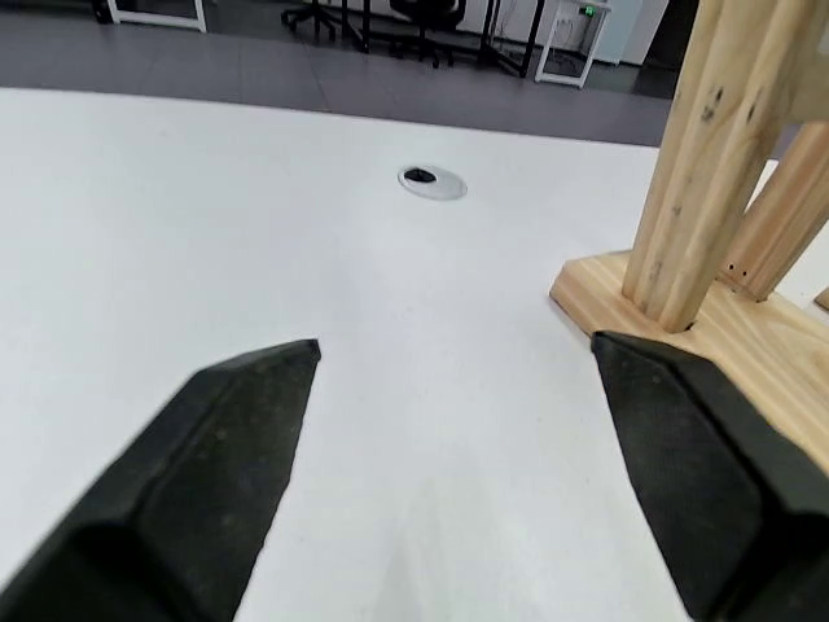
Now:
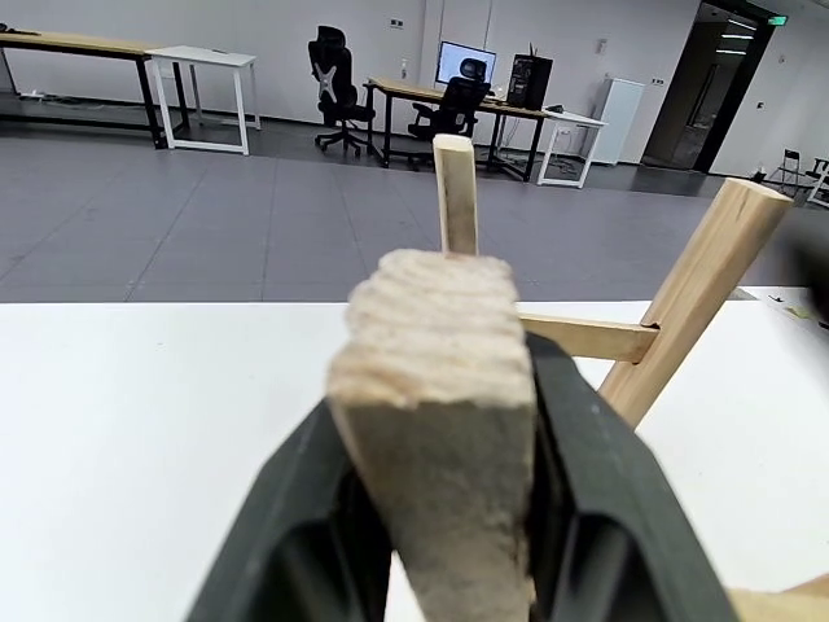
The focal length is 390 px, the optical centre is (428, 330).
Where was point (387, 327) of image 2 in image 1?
moved
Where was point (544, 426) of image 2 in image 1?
on the gripper
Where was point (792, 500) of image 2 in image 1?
out of view
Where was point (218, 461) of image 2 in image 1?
[272, 253]
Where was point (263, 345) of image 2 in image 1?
[293, 153]
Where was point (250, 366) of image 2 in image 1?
[284, 170]
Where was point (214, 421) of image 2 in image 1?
[256, 217]
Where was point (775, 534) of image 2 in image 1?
out of view
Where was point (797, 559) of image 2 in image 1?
out of view
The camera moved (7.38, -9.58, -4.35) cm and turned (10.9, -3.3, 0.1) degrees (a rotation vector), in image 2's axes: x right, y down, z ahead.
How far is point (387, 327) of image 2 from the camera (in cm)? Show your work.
Same point in image 1: it moved, so can't triangulate
Depth ≈ 6.6 cm
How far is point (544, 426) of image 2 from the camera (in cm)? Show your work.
Same point in image 1: it moves with the camera, so can't triangulate
Depth ≈ 6.2 cm
